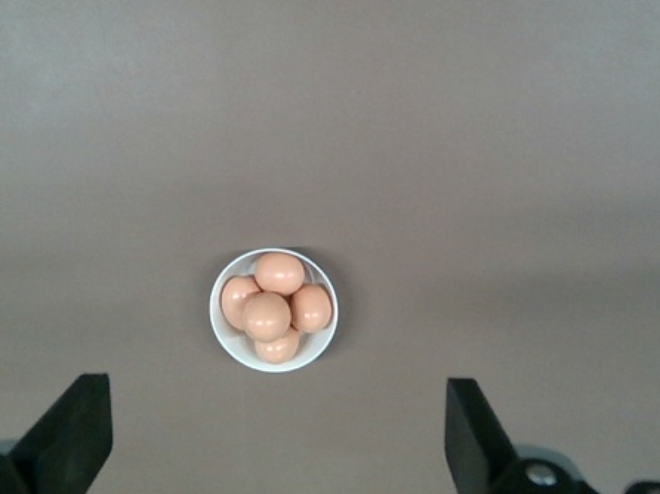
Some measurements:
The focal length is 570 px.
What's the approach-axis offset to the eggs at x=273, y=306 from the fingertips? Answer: Something like 32.9 cm.
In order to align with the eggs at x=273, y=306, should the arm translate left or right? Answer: Left, that's it.
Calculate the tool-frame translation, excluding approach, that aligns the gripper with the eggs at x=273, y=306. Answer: Move 2.7 cm left and 8.8 cm down.
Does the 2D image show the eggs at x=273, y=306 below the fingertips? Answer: No.
